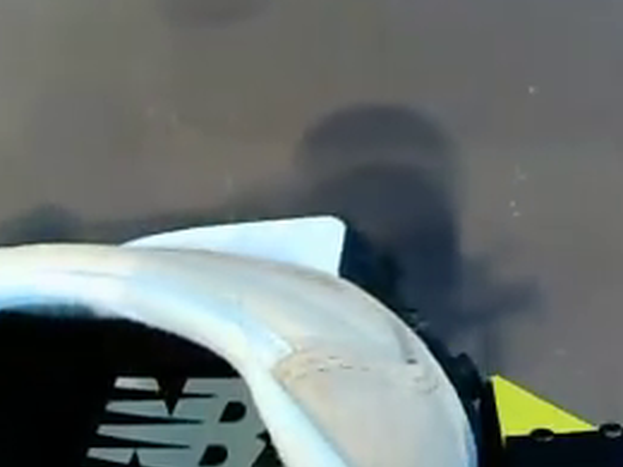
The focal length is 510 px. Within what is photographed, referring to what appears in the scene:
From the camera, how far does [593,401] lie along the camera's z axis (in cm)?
20.5

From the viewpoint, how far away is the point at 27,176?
0.789 ft

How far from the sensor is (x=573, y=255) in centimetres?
20.7

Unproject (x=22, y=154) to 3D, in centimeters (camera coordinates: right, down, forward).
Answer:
(-16.0, -3.7, 24.1)

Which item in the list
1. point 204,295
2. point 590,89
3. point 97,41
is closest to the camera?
point 204,295

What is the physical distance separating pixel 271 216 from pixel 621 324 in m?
0.170

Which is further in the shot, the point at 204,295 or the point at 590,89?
the point at 590,89

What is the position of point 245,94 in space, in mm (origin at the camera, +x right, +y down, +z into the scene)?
(-32, -62, 226)

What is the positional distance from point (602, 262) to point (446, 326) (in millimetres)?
79

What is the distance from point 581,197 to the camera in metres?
0.207

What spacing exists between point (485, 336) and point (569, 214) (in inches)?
2.67

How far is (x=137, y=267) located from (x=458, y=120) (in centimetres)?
16.4

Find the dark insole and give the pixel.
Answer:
(97, 439)

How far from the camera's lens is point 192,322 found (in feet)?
0.287

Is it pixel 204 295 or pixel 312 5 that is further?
pixel 312 5

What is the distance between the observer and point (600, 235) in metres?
0.205

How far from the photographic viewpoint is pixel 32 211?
24.0 cm

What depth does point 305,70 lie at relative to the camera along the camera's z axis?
22.2cm
